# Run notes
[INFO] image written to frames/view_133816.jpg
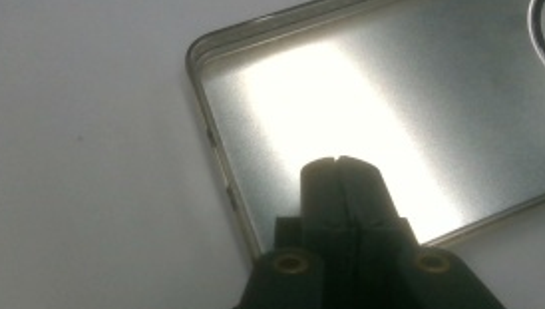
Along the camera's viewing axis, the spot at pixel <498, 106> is 124 millimetres out.
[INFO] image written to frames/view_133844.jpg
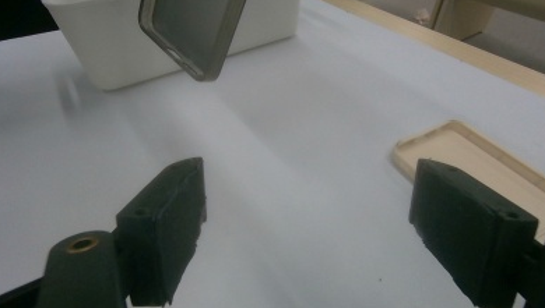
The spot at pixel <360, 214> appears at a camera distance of 216 millimetres.
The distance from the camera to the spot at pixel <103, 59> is 307 millimetres.
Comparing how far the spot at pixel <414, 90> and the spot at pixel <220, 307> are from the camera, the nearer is the spot at pixel <220, 307>.
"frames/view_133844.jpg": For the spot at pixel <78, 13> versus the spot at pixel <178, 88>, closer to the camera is the spot at pixel <78, 13>.
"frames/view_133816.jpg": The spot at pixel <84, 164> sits 125 millimetres from the camera.
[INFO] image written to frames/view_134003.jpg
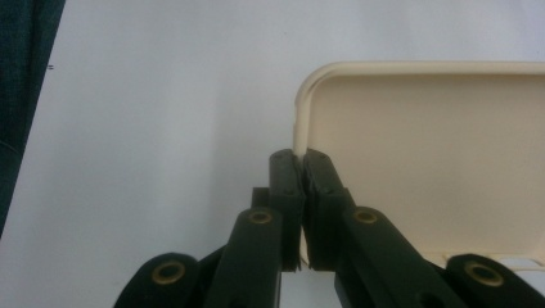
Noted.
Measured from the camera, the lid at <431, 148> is 92 millimetres away.
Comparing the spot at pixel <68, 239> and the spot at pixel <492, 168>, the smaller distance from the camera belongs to the spot at pixel <492, 168>.
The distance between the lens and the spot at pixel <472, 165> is 93 millimetres.
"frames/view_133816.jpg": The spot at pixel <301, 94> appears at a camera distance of 129 millimetres.
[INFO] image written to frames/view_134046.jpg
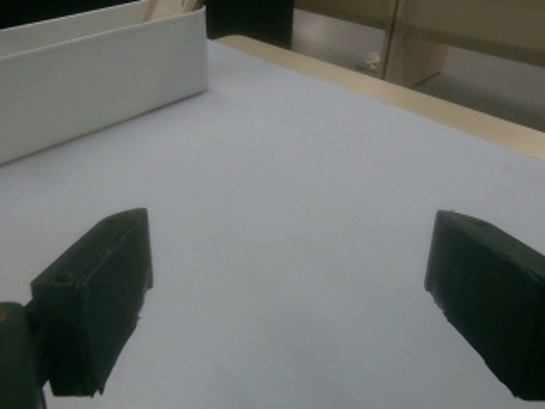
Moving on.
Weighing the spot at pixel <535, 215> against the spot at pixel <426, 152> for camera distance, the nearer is the spot at pixel <535, 215>.
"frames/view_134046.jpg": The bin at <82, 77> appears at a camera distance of 347 millimetres.
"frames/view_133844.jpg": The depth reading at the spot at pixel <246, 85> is 336 millimetres.
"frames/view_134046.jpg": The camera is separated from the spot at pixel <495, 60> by 2302 millimetres.
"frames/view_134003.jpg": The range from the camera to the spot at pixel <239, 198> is 167 millimetres.
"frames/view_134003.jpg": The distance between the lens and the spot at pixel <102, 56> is 172 millimetres.
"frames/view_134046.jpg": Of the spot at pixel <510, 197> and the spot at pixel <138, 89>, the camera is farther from the spot at pixel <138, 89>.
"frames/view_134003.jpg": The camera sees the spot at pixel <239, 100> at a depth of 184 millimetres.
